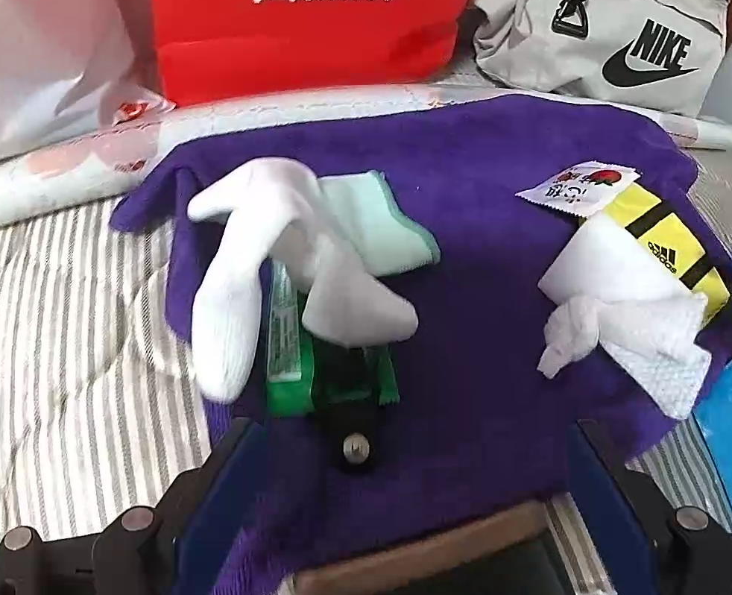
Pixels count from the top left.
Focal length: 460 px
the grey fabric pouch located at column 609, row 18 depth value	294 millimeters
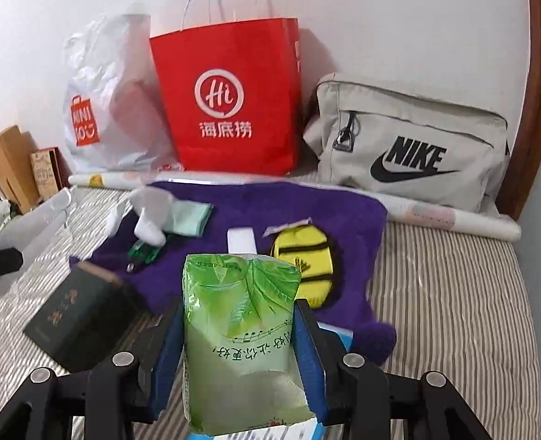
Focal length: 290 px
the mint cloth located at column 189, row 216 depth value	405 millimeters
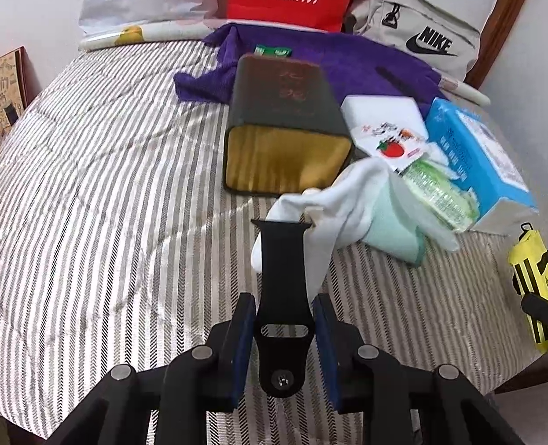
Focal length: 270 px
the point at column 358, row 256 depth value	182 millimeters
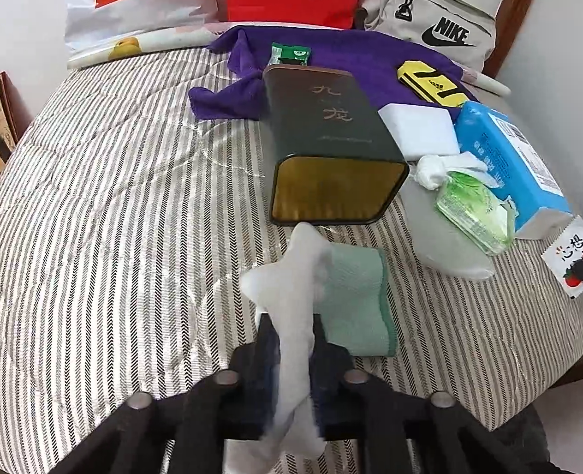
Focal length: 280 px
the white foam block located at column 418, row 126 depth value	221 millimeters
